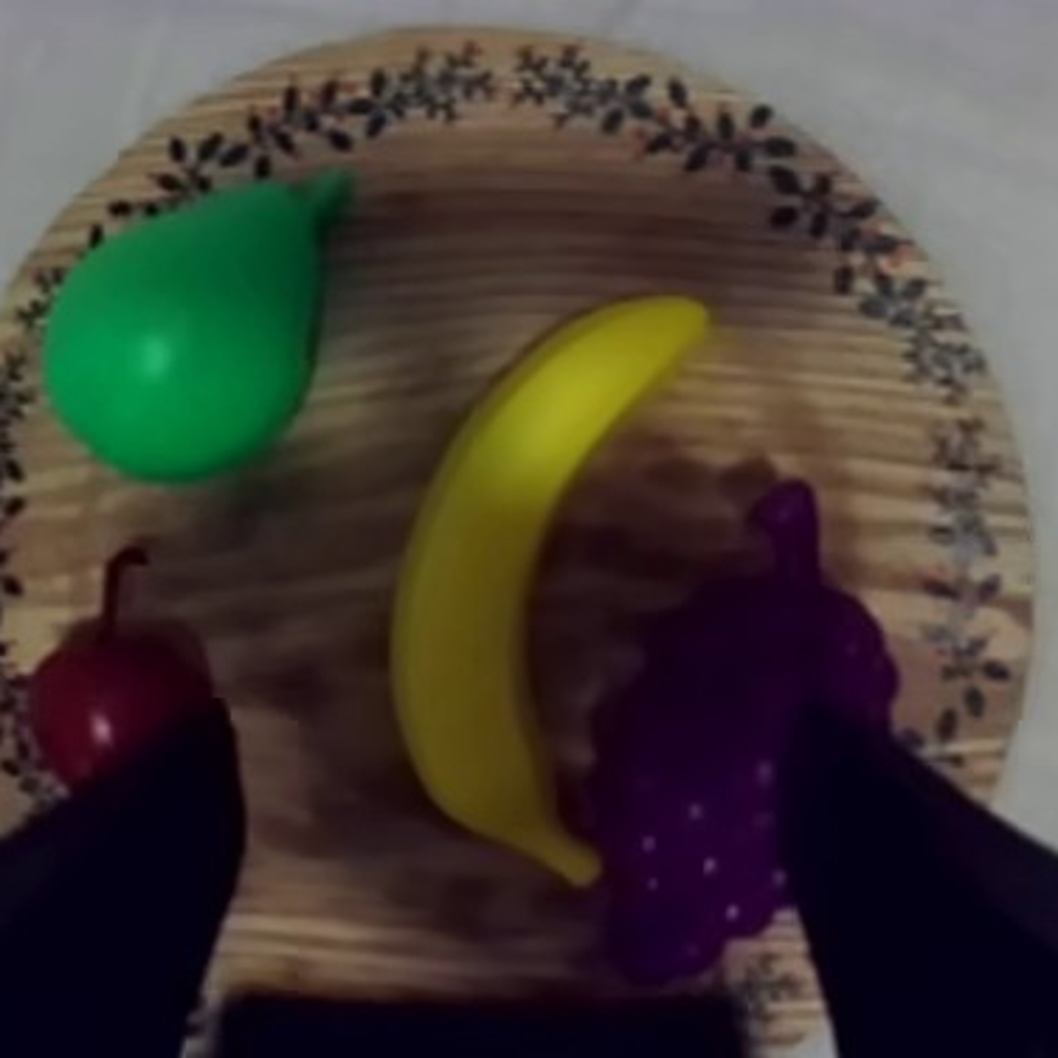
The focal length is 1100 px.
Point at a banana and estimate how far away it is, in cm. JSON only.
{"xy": [507, 564], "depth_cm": 25.1}
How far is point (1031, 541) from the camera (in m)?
0.268
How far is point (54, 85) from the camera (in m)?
0.285
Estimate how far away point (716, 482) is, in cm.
27.9
